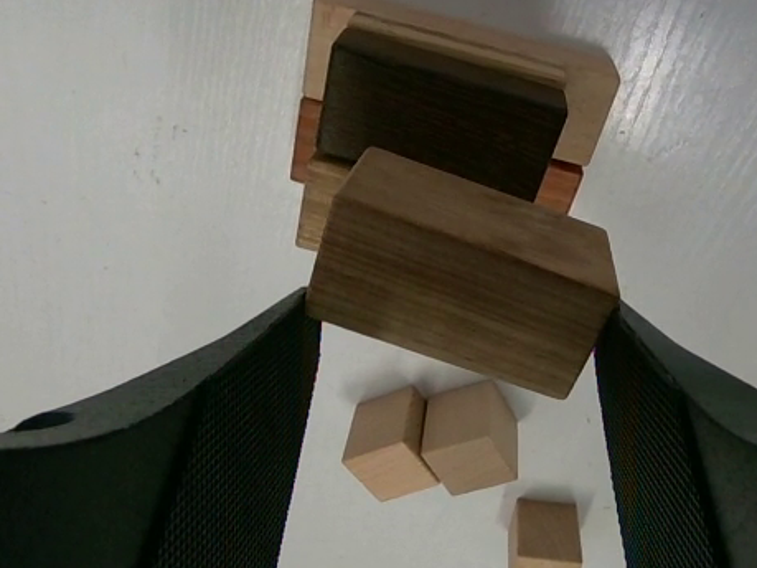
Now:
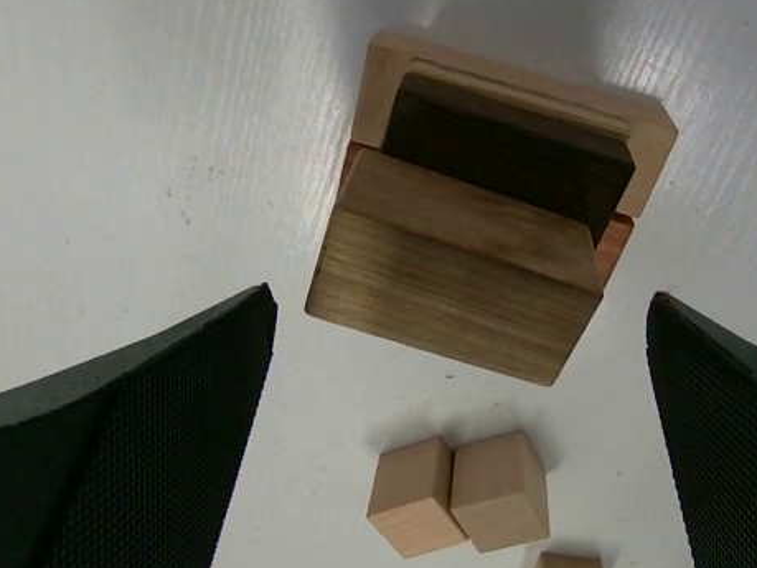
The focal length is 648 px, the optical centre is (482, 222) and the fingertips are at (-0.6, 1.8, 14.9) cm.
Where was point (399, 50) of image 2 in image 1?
[342, 5]
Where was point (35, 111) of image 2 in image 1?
[3, 75]
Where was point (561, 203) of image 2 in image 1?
[499, 150]
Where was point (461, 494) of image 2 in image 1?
[432, 440]
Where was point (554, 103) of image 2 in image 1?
[493, 53]
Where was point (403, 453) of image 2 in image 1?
[378, 402]
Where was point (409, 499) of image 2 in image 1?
[382, 444]
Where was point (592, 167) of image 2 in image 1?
[525, 114]
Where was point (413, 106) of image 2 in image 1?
[347, 58]
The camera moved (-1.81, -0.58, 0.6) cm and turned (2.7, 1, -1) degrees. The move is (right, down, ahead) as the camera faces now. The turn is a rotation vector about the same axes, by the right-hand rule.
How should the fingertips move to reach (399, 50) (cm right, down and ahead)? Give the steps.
Same point in image 1: (342, 5)
Lens distortion: small
Without the rotation = (342, 5) rotated by (-2.7, -1, 1) degrees = (336, 35)
Parallax in x = 336 - 399 = -63 px
Pixels from centre = 336 - 482 = -146 px
Depth = (focal length · move right - pixels from centre · move ahead) / parallax = (648 · (-1.81) - (-146) · 0.6) / (-63) = (-1172.88 - (-87.6)) / (-63) = -1085.28 / (-63) = 17.2 cm
Right of the camera = (x - centre x) · depth / focal length = (399 - 482) · 17.2 / 648 = -2.2 cm
Down from the camera = (y - centre y) · depth / focal length = (50 - 222) · 17.2 / 648 = -4.6 cm
From the fingertips = (right, down, depth) - fingertips = (-2.2, -4.6, 17.2) - (-0.6, 1.8, 14.9) = (-1.6, -6.4, 2.3) cm
Is that point where the fingertips would close? no
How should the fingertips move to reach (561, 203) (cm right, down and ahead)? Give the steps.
Same point in image 1: (499, 150)
Lens distortion: small
Without the rotation = (499, 150) rotated by (-2.7, -1, 1) degrees = (489, 181)
Parallax in x = 489 - 561 = -72 px
Pixels from centre = 489 - 482 = 7 px
Depth = (focal length · move right - pixels from centre · move ahead) / parallax = (648 · (-1.81) - 7 · 0.6) / (-72) = (-1172.88 - 4.2) / (-72) = -1177.08 / (-72) = 16.3 cm
Right of the camera = (x - centre x) · depth / focal length = (561 - 482) · 16.3 / 648 = 2.0 cm
Down from the camera = (y - centre y) · depth / focal length = (203 - 222) · 16.3 / 648 = -0.5 cm
From the fingertips = (right, down, depth) - fingertips = (2.0, -0.5, 16.3) - (-0.6, 1.8, 14.9) = (2.6, -2.3, 1.4) cm
Is that point where the fingertips would close? no
